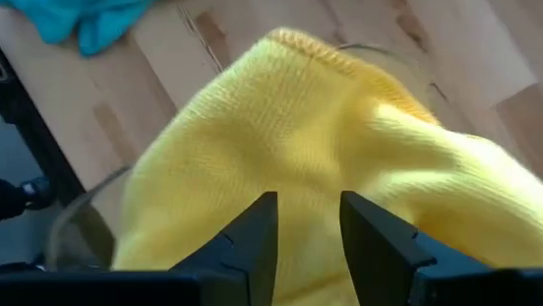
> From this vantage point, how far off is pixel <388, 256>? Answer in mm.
69 mm, roughly.
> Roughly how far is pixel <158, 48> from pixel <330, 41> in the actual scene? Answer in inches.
4.9 in or so.
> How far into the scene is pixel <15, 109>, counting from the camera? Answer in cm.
Around 25.0 cm.
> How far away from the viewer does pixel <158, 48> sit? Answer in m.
0.236 m.
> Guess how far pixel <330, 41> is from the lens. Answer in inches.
It's about 8.7 in away.
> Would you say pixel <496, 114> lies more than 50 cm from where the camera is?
nope
